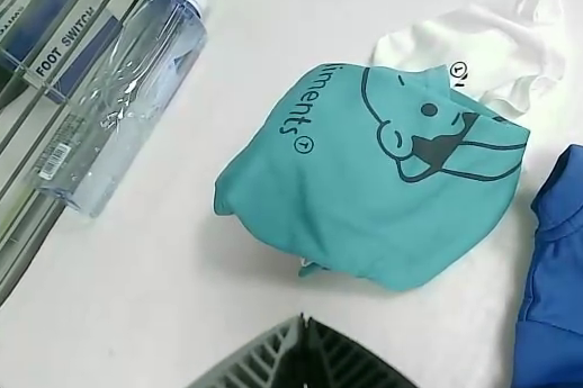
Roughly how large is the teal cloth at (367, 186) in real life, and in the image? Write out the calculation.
Physical size ≈ 15.9 cm
Endpoints: (301, 273), (448, 81)
Apparent size = √((448 - 301)² + (273 - 81)²) = 242 px
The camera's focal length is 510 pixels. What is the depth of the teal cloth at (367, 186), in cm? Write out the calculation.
Distance from the camera = focal length · physical size / apparent size = 510 · 15.9 / 242 = 33.5 cm
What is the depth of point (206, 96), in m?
0.470
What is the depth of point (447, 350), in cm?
29.3
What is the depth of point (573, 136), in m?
0.318
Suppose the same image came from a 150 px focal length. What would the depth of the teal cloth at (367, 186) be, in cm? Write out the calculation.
Distance from the camera = focal length · physical size / apparent size = 150 · 15.9 / 242 = 9.9 cm
